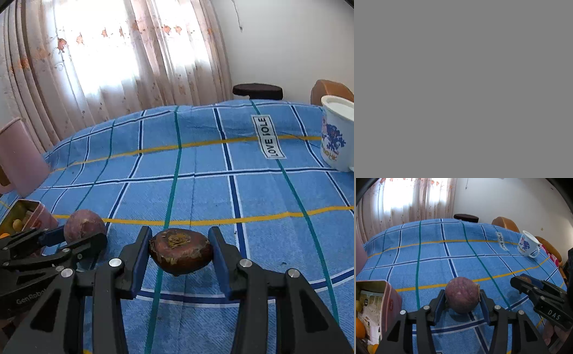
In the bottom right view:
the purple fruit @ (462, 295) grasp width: 44 mm
